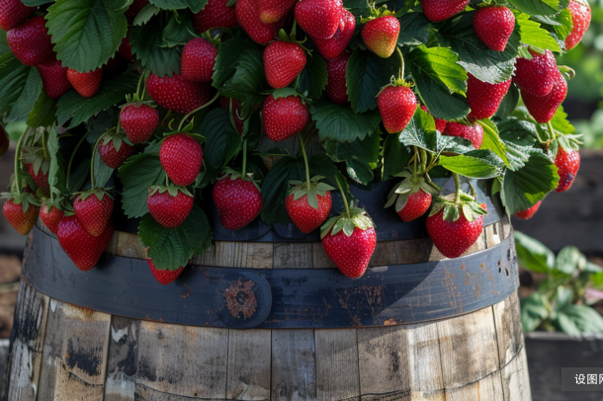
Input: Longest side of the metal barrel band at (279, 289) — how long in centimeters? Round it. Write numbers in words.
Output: Thirty-nine centimetres.
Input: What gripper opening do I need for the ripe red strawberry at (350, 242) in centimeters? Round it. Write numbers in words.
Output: Four centimetres.
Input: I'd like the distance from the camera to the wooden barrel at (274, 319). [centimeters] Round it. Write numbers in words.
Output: Ninety-three centimetres.
